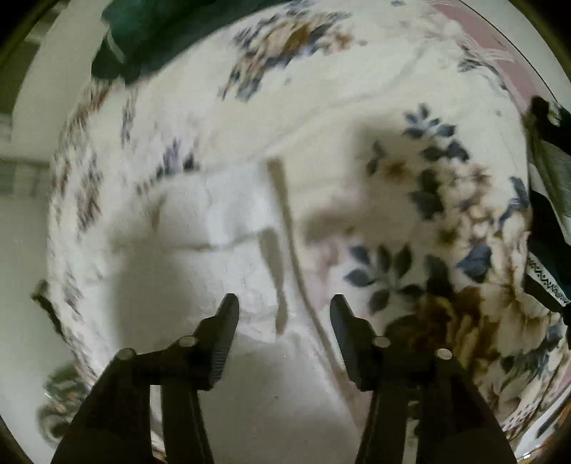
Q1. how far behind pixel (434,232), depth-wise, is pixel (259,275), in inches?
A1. by 2.5 inches

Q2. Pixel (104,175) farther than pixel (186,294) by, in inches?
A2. The gap is 4.3 inches.

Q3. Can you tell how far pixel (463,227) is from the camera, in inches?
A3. Looks like 6.4 inches.

